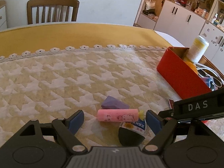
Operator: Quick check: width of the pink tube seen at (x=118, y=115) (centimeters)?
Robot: 1.6 cm.
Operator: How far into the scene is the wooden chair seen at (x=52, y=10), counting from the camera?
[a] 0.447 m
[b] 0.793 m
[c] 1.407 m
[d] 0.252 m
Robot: b
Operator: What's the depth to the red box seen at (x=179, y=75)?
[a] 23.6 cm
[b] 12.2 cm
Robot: a
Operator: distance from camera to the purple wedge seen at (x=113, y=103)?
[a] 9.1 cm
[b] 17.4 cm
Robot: b
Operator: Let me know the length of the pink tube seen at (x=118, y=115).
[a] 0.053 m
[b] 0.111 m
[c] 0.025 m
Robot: a
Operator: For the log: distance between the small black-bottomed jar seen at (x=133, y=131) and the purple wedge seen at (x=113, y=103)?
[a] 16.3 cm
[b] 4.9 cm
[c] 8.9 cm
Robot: b
